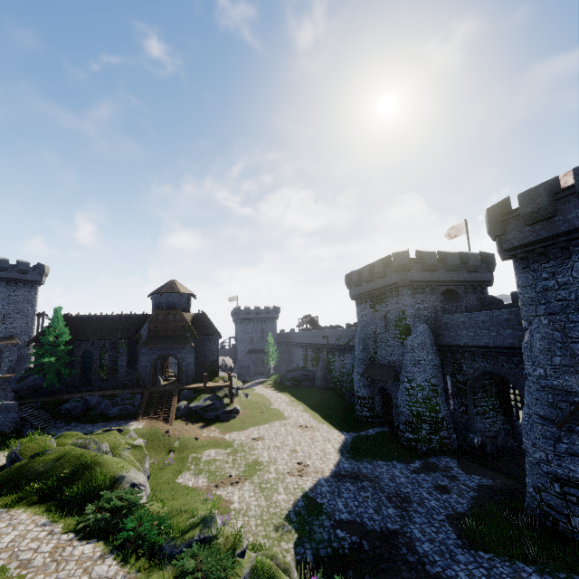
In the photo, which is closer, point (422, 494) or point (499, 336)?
point (422, 494)

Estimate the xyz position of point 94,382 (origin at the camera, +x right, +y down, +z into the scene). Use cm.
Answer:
(-2382, 1133, 3538)

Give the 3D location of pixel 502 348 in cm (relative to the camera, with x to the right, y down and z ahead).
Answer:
(1532, 426, 2081)

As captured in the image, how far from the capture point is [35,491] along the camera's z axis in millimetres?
13195

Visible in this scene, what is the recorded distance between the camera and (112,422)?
90.4 ft

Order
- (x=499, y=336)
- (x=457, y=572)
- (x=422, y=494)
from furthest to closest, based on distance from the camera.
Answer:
(x=499, y=336), (x=422, y=494), (x=457, y=572)

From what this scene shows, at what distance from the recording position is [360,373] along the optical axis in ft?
110

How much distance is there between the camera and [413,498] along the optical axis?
17078mm

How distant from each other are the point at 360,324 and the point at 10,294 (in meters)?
52.3

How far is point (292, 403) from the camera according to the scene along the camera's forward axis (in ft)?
134

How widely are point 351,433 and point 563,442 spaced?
17078 millimetres

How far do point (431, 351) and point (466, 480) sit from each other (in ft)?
32.1

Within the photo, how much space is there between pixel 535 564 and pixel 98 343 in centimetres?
4202

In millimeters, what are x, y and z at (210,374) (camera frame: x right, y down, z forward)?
(-10630, 11480, 38875)

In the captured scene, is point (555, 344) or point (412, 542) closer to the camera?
point (412, 542)

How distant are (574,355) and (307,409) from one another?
93.1 ft

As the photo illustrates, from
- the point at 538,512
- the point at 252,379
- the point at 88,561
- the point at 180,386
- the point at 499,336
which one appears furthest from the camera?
the point at 252,379

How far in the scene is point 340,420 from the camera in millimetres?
32594

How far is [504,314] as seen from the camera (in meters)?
20.6

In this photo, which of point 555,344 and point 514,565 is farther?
point 555,344

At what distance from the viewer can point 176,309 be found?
36906 millimetres

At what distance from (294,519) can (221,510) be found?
4181 millimetres

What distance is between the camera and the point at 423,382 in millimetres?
24734
